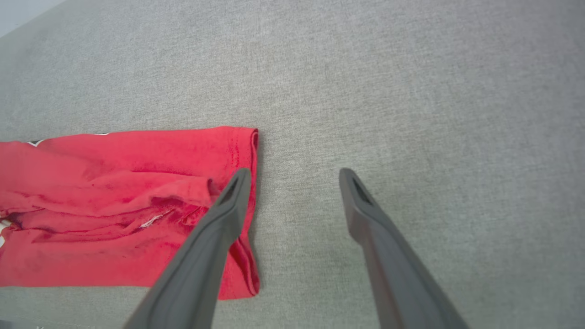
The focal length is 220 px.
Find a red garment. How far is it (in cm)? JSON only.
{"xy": [108, 195], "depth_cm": 19.2}
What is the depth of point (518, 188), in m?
0.137
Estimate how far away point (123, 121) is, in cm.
21.3
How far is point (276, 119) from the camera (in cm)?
17.8
